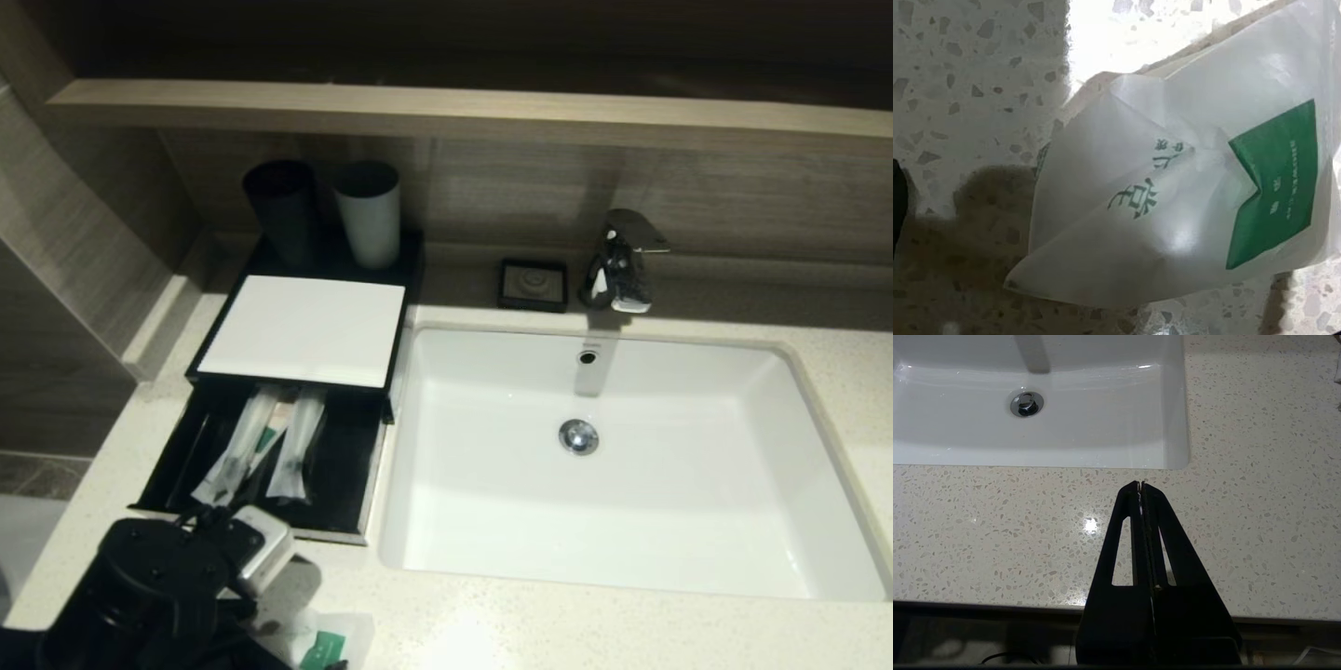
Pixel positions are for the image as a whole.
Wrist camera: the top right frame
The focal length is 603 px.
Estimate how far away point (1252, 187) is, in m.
0.117
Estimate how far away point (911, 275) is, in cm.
14.5
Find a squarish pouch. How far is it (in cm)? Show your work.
Position in the image: (1199, 180)
Opposite edges: (1139, 72), (1231, 283)
Size in pixels = √((1231 − 1139)² + (283 − 72)²) = 230 px
Actual size ≈ 4.8 cm
Depth = focal length × actual size ÷ size in pixels = 603 × 4.8 ÷ 230 = 12.6 cm
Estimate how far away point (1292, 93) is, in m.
0.120
